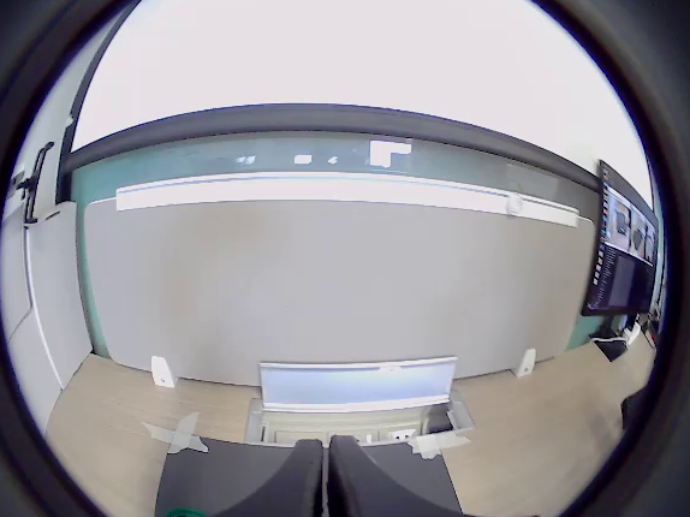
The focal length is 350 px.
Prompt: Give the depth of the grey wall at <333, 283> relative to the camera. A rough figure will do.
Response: That's 46 cm.

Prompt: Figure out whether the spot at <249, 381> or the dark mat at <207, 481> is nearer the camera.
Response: The dark mat at <207, 481>, by the look of it.

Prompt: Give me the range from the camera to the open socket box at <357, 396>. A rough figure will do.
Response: It's roughly 50 cm from the lens.

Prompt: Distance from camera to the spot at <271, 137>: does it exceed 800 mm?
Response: No

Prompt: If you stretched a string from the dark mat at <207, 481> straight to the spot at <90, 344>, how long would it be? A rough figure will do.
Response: Close to 46 cm.

